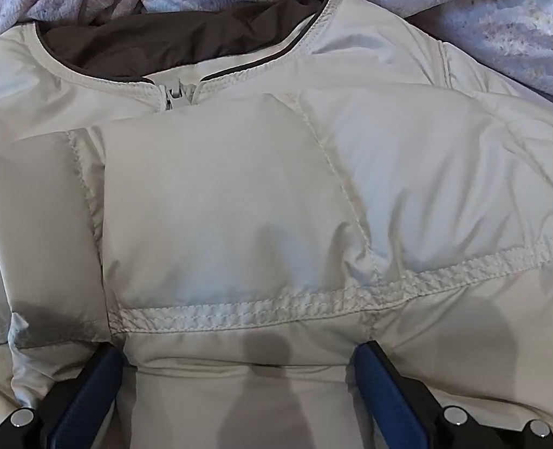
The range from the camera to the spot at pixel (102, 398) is 8 cm.
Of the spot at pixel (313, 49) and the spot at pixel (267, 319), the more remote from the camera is the spot at pixel (313, 49).
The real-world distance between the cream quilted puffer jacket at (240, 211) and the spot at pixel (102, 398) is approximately 7 cm.
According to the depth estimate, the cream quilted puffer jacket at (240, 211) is 10 cm from the camera.
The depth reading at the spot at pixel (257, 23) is 18 cm.
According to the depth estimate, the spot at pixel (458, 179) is 12 cm from the camera.
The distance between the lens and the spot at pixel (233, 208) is 10 cm.
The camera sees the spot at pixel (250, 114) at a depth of 12 cm.
